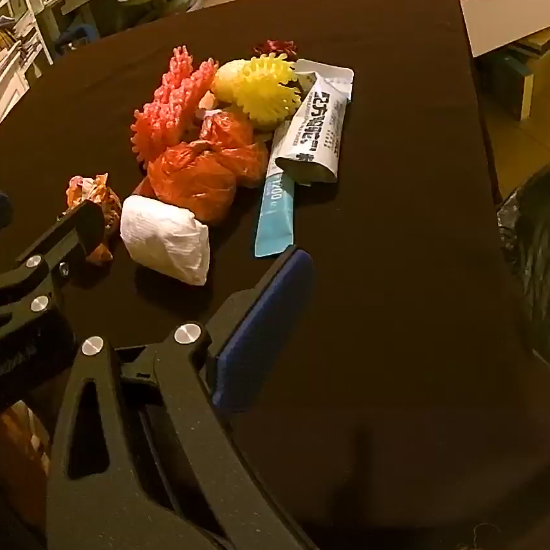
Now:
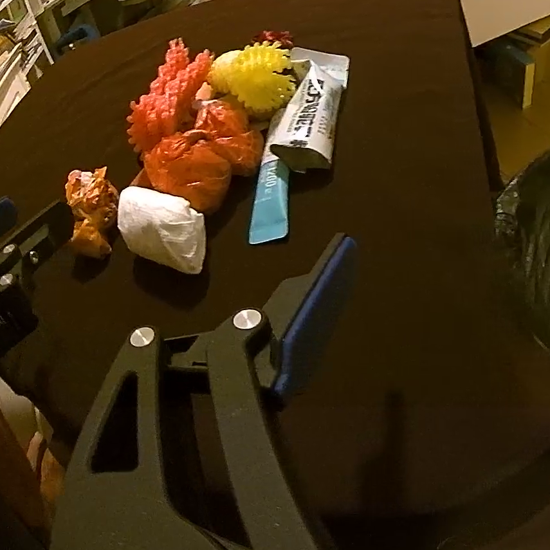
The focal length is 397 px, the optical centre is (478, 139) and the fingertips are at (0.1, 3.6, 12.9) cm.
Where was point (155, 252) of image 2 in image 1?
[159, 263]
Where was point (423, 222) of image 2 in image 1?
[432, 240]
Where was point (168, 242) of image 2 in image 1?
[173, 254]
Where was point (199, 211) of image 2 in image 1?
[204, 223]
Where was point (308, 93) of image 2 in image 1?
[314, 106]
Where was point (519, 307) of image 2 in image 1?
[520, 320]
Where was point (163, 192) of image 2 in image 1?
[167, 202]
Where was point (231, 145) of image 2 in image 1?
[236, 157]
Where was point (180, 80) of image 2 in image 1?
[184, 89]
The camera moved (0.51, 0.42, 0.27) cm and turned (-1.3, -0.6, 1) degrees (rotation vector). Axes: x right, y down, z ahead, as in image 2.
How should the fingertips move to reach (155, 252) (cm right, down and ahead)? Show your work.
In image 1: (159, 263)
Lens distortion: too large to triangulate
Depth ≈ 13.8 cm
Right of the camera ≈ -15.5 cm
Down from the camera ≈ 5.5 cm
Offset = (right, down, depth) - fingertips = (-15.5, 5.5, 13.8) - (0.1, 3.6, 12.9) = (-15.6, 1.9, 0.9) cm
Would the fingertips close on that exact spot? no
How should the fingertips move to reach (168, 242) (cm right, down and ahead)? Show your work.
In image 1: (173, 254)
Lens distortion: too large to triangulate
Depth ≈ 13.6 cm
Right of the camera ≈ -14.2 cm
Down from the camera ≈ 4.8 cm
Offset = (right, down, depth) - fingertips = (-14.2, 4.8, 13.6) - (0.1, 3.6, 12.9) = (-14.3, 1.2, 0.7) cm
Would the fingertips close on that exact spot? no
